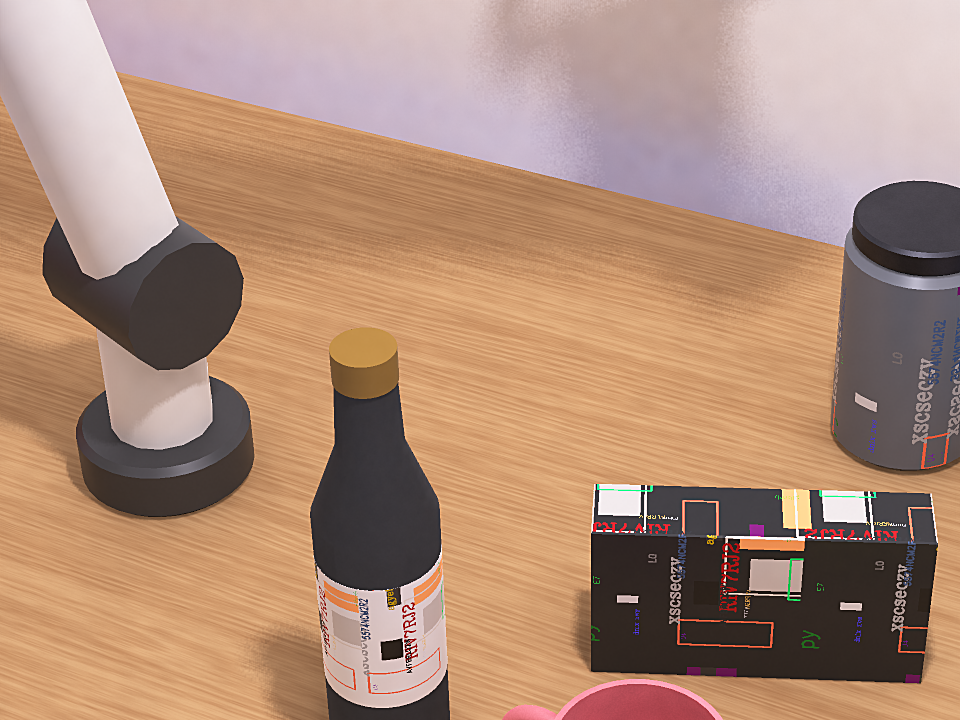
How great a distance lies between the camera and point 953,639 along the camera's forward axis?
1158 mm

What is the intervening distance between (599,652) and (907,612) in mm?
155

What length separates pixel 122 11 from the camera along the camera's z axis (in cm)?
172.9

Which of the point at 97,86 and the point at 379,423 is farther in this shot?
the point at 97,86

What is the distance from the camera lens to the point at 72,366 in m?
1.371

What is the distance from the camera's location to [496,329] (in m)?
1.390

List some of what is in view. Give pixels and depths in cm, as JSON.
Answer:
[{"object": "jar", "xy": [900, 329], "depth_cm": 120.6}, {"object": "bottle", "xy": [377, 549], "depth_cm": 101.5}]

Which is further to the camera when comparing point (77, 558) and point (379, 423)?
point (77, 558)

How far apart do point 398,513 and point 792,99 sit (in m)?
0.590

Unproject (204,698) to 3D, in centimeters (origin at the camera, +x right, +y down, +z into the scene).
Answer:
(-13.9, 17.1, 113.8)

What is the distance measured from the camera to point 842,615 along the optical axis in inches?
43.66

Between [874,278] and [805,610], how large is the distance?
7.71 inches

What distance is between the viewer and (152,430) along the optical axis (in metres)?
1.239

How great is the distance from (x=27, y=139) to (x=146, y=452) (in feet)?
0.689

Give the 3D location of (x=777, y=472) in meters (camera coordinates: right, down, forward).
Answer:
(0.168, 0.064, 1.271)

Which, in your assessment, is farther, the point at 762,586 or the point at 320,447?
the point at 320,447

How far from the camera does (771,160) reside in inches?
60.14

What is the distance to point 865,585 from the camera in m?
1.096
